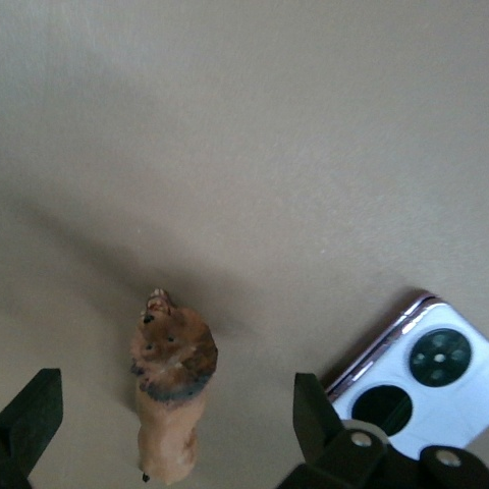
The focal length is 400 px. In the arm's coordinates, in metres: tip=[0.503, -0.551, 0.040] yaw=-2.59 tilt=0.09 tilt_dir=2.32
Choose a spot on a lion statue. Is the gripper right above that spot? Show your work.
Lion statue: pixel (171, 391)
Spot straight below the gripper: (179, 398)
Offset right in the image ≈ -0.001 m
Offset up in the image ≈ 0.009 m
Image right, in the arm's axes = (cos(yaw), sin(yaw)) = (cos(-2.59), sin(-2.59)) = (-0.852, -0.524)
Image up, in the arm's axes = (-sin(yaw), cos(yaw)) = (0.524, -0.852)
Move = offset right × image right + offset up × image up = -0.001 × (-0.852, -0.524) + 0.009 × (0.524, -0.852) = (0.006, -0.007) m
Target = tip + move = (0.503, -0.551) + (0.006, -0.007) = (0.509, -0.558) m
Length of the move = √(0.006² + (-0.007)²) = 0.009 m
Lined up (within 0.02 m)? 0.009 < 0.02, so yes
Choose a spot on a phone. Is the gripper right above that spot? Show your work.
Phone: pixel (430, 372)
Spot straight below the gripper: (179, 398)
Offset right in the image ≈ 0.123 m
Offset up in the image ≈ -0.006 m (as if seen from straight overhead; perspective puts the point's pixel above the landing spot)
Image right, in the arm's axes = (cos(yaw), sin(yaw)) = (cos(-2.59), sin(-2.59)) = (-0.852, -0.524)
Image up, in the arm's axes = (-sin(yaw), cos(yaw)) = (0.524, -0.852)
Move = offset right × image right + offset up × image up = 0.123 × (-0.852, -0.524) + (-0.006) × (0.524, -0.852) = (-0.108, -0.059) m
Target = tip + move = (0.503, -0.551) + (-0.108, -0.059) = (0.395, -0.610) m
Length of the move = √((-0.108)² + (-0.059)²) = 0.123 m
Lined up (within 0.02 m)? 0.123 ≥ 0.02, so no
